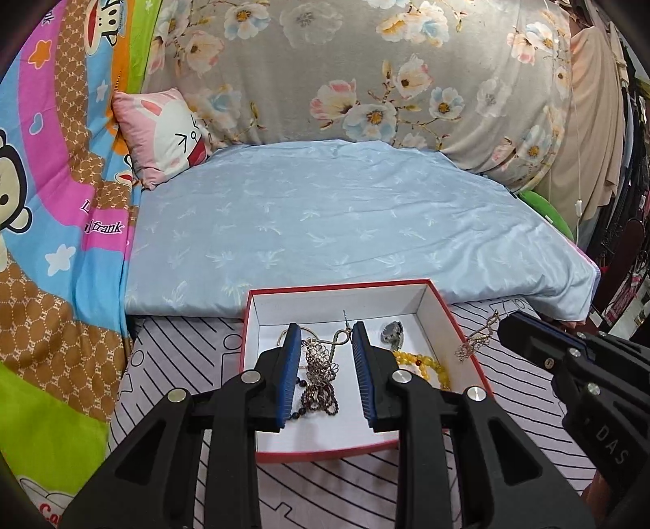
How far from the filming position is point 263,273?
1.139 feet

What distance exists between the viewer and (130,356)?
0.264 meters

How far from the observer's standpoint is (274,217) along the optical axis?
475 mm

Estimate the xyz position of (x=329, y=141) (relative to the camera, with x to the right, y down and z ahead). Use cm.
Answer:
(1.9, -49.5, 92.8)

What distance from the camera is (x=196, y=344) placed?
0.280 meters

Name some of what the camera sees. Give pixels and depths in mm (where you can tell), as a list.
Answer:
- pink cat pillow [166, 134]: 585 mm
- light blue quilt [345, 219]: 486 mm
- gold earring [477, 339]
- silver dangling earring [321, 362]: 270 mm

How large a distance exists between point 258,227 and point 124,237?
26.4 centimetres

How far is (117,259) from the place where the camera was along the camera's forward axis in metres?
0.308

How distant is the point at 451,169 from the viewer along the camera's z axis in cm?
91.1

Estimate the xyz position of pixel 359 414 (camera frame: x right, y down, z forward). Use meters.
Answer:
(0.037, 0.159, 0.228)

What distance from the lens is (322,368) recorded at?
0.862ft

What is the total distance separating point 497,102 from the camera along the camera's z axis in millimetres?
726

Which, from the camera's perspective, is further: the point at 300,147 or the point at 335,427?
the point at 300,147

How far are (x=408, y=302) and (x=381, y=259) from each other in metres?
0.089

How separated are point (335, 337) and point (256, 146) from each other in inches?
33.49

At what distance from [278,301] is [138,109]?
735mm

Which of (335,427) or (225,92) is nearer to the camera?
(335,427)

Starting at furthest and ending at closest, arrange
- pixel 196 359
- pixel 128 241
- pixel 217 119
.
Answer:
1. pixel 217 119
2. pixel 128 241
3. pixel 196 359
